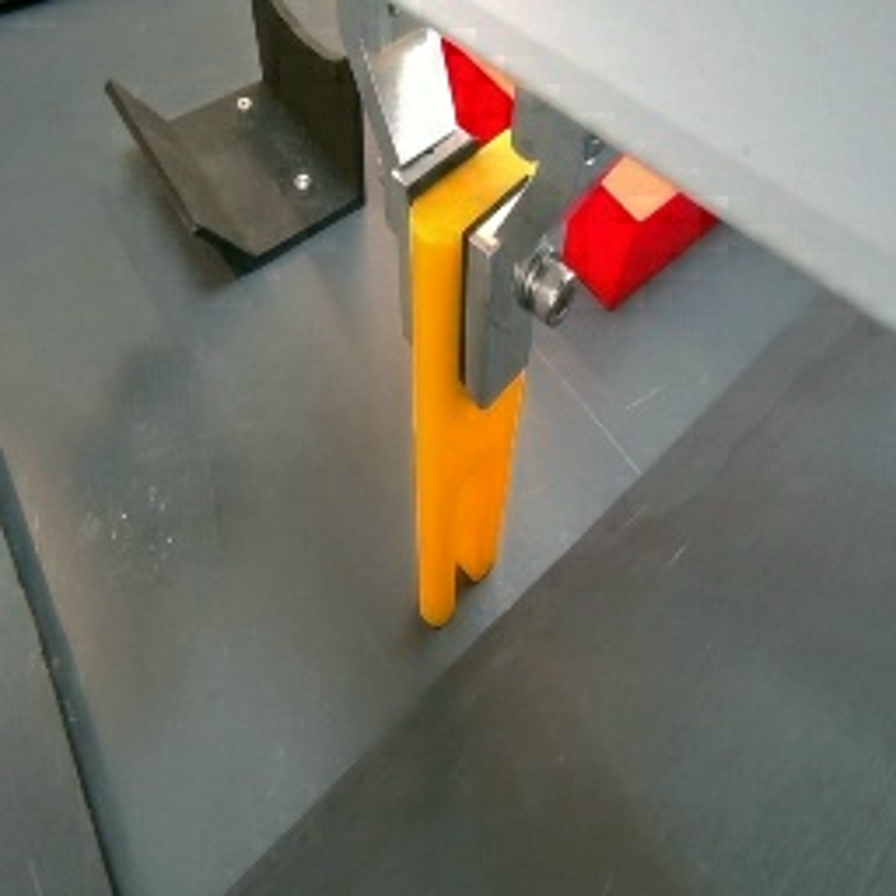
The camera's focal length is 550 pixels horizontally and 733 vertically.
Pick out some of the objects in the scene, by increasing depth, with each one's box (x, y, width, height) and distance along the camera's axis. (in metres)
red block: [444, 42, 274, 266]; 0.278 m
black plastic bracket: [105, 0, 259, 273]; 0.340 m

